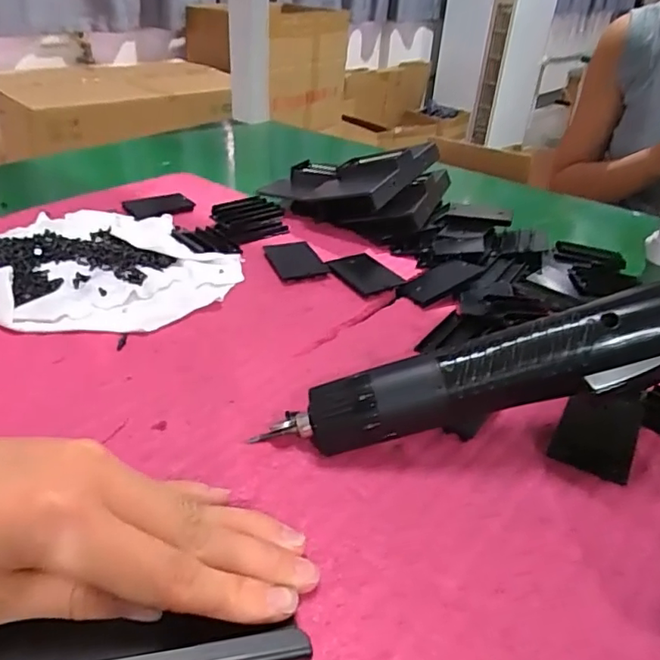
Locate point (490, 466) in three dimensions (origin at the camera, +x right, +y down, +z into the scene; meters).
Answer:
(0.075, 0.064, 0.271)

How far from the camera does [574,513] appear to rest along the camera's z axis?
250mm

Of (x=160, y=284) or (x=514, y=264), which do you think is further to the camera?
(x=514, y=264)

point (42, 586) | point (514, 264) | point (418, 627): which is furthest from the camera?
point (514, 264)

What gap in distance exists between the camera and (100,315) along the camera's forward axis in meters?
0.358

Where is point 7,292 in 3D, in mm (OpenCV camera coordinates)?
(-206, -24, 369)

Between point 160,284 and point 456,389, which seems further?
point 160,284

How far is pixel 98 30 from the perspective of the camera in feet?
5.939

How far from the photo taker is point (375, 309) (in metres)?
0.387

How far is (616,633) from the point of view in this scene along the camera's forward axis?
20.5 centimetres

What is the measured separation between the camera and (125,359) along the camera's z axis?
32.8cm

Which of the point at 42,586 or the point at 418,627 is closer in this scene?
the point at 42,586

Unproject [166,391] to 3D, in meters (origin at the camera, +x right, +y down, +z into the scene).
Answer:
(-0.087, 0.033, 0.305)

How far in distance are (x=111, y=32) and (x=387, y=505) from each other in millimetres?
1995

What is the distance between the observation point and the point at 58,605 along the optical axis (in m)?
0.186

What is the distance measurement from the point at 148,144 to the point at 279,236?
0.348 metres

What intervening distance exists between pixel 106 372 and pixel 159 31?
1.913 m

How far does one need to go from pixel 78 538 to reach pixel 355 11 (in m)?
2.571

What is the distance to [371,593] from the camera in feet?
0.705

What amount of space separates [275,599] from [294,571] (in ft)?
0.041

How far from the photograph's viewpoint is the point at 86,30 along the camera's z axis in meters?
1.812

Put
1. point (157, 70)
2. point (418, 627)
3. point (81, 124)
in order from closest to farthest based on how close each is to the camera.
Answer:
point (418, 627), point (81, 124), point (157, 70)

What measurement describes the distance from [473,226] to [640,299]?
0.252 m
